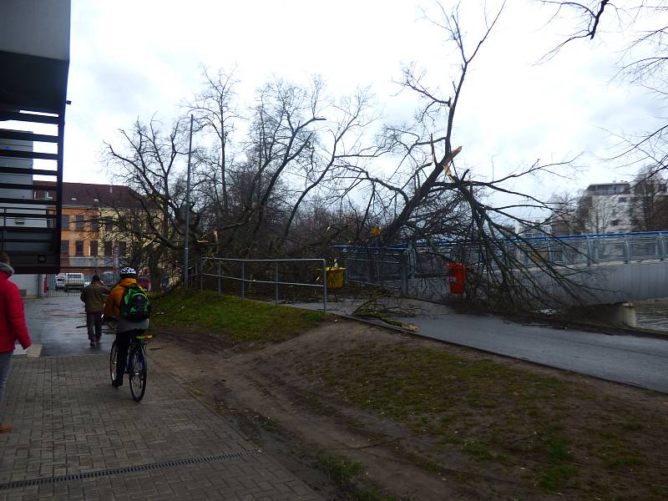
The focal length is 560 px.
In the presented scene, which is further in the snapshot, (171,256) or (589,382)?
(171,256)

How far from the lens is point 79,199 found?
253 feet

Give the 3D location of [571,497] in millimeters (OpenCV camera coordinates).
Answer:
(1607, 1669, 3812)

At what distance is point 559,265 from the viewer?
43.5 feet

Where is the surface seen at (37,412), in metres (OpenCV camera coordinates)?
(-3.36, 1.84, 6.39)

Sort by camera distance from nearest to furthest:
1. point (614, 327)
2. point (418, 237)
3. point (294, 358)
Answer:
point (294, 358)
point (614, 327)
point (418, 237)

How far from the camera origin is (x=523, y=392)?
18.9 ft

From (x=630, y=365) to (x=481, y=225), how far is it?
6.85m

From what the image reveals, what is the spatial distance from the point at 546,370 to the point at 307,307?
7.19m

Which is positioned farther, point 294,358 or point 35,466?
point 294,358

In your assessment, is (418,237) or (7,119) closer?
(7,119)

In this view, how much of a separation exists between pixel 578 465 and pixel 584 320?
350 inches

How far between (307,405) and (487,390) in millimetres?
2159

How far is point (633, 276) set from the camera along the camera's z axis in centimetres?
1975

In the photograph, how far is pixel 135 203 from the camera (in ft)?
94.7

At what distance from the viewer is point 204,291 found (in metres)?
18.7

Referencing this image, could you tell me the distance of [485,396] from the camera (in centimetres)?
582

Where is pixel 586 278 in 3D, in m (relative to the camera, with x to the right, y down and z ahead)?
(6.36, 0.70, 14.19)

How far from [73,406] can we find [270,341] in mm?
4387

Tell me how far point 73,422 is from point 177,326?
9.17m

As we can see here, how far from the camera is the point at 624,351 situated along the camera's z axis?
8.30 meters

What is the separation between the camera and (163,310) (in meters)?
18.9

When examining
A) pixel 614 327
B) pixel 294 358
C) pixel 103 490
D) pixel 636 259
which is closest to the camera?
pixel 103 490
